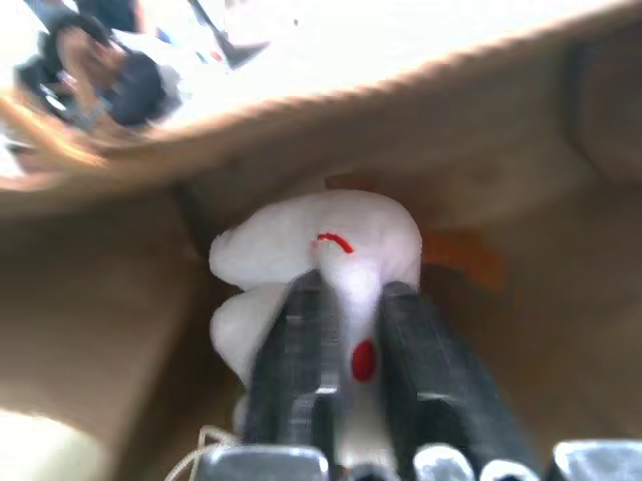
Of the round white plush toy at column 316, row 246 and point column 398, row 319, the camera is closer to point column 398, row 319.
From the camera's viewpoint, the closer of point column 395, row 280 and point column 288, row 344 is point column 288, row 344.
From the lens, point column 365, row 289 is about 8 centimeters away.
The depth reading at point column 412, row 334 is 7 centimeters.
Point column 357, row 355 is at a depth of 8 centimeters.
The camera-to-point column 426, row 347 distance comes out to 7 centimeters.
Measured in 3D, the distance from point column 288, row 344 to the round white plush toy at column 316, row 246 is 3 centimeters.
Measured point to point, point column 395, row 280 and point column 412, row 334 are 2 centimeters apart.
